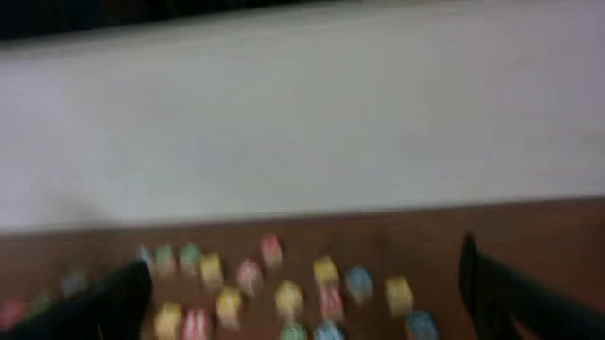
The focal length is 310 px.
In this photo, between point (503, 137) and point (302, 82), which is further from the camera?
point (503, 137)

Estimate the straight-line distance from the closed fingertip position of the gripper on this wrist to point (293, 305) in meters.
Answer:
0.379

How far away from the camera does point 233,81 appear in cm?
51.5

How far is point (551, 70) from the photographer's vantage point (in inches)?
19.70

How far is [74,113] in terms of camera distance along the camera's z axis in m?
0.552

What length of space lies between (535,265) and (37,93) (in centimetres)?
90.0

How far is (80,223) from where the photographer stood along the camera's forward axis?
2.240 ft

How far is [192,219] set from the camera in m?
0.665

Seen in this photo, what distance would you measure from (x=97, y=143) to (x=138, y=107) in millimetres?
121

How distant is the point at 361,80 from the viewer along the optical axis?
1.676ft

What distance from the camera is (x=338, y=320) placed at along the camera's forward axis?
0.440m

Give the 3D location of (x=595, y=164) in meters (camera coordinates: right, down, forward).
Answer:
(0.567, -0.007, 0.584)

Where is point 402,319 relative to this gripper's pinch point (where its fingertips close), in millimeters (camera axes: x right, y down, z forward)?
(145, 178, 335)

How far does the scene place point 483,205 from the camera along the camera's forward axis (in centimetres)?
63.0

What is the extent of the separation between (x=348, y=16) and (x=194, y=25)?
9.40 inches

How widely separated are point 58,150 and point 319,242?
21.06 inches

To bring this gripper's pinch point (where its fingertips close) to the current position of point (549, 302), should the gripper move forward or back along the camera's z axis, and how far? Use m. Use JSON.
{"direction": "back", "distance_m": 0.034}

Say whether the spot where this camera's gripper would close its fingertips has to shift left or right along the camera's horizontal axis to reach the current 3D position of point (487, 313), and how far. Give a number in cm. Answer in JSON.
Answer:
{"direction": "right", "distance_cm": 5.1}

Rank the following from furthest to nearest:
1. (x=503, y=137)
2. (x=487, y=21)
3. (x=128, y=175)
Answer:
1. (x=128, y=175)
2. (x=503, y=137)
3. (x=487, y=21)

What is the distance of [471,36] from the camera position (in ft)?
1.563

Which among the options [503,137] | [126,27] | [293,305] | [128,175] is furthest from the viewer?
[128,175]

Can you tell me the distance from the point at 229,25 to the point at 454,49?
14.09 inches

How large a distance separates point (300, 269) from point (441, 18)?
0.462 meters

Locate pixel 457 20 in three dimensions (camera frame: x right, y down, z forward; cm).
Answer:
(24.1, -22.7, 46.6)

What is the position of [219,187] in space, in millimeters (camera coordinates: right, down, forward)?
(-161, 38, 619)

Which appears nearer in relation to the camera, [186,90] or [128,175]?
[186,90]

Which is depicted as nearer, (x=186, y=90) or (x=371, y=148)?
(x=186, y=90)
